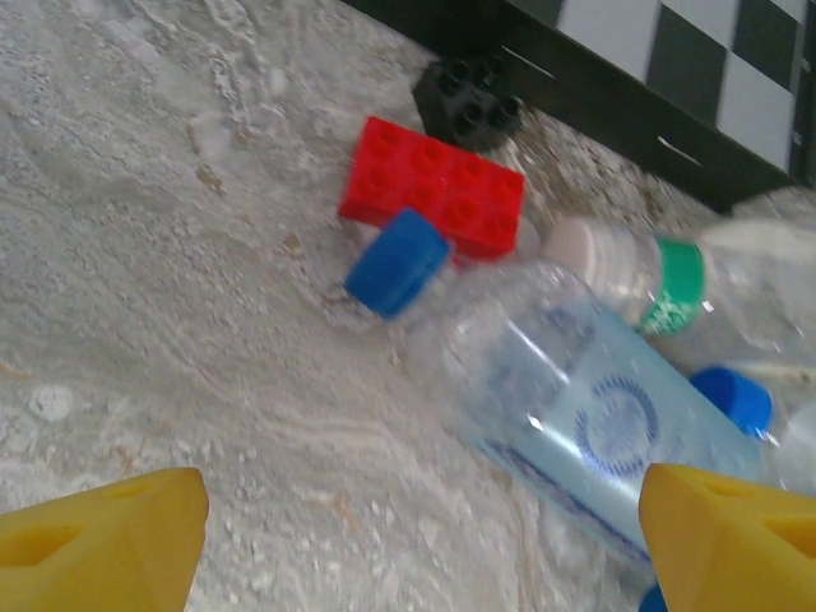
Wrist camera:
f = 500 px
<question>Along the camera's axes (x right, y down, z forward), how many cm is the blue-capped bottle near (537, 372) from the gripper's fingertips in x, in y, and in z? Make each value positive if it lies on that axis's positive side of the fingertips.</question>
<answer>(3.3, -1.7, 4.5)</answer>
